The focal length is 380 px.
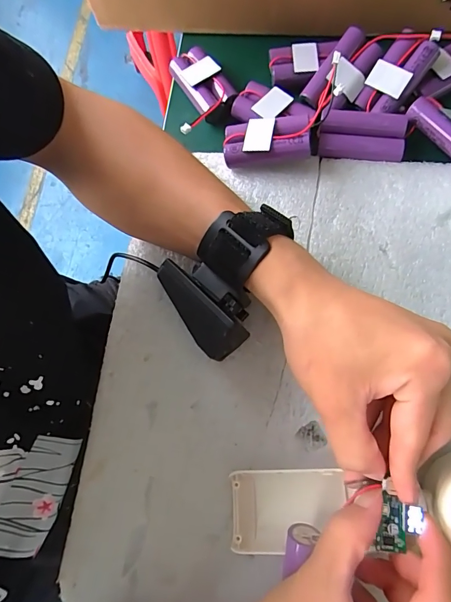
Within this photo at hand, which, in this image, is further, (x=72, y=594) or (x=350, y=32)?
(x=350, y=32)

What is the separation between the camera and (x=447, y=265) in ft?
0.848

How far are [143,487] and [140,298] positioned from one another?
12.5 centimetres

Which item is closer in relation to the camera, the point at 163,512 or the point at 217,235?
the point at 217,235

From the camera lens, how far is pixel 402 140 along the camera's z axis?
0.284 metres

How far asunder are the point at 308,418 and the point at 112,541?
0.458ft

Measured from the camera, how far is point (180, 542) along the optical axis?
0.746ft

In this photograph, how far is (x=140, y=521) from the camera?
0.232m

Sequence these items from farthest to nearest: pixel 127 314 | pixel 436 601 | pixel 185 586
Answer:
pixel 127 314 → pixel 185 586 → pixel 436 601

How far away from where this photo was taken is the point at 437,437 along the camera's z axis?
183 millimetres

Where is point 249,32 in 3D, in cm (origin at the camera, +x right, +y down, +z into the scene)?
(2.3, -25.0, 35.3)

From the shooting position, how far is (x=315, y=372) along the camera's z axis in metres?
0.183

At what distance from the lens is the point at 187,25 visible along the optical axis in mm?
355

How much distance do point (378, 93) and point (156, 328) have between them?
0.254 metres

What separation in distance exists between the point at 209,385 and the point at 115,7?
347 mm

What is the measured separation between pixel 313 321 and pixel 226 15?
312 mm

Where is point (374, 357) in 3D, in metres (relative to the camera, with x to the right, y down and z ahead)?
(0.068, 0.026, 0.168)

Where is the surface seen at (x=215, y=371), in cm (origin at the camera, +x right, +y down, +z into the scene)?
(-0.6, 4.8, 25.6)

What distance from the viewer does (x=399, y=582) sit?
184 millimetres

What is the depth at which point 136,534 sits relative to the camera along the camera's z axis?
0.754ft

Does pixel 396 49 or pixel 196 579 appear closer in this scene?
pixel 196 579

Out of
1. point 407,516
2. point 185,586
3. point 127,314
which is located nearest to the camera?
point 407,516

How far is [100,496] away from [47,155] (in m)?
0.230
